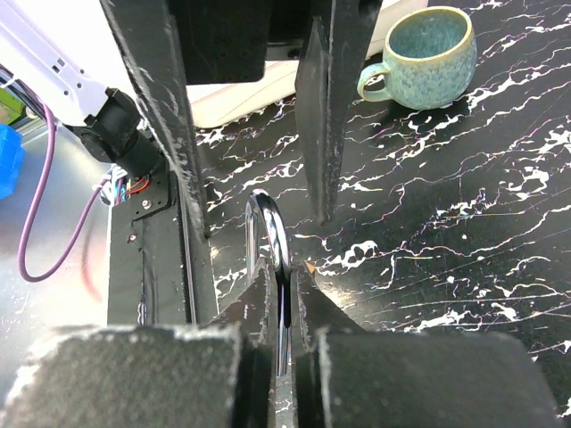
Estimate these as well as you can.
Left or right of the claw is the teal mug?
right
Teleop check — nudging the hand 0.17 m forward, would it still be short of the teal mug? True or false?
true
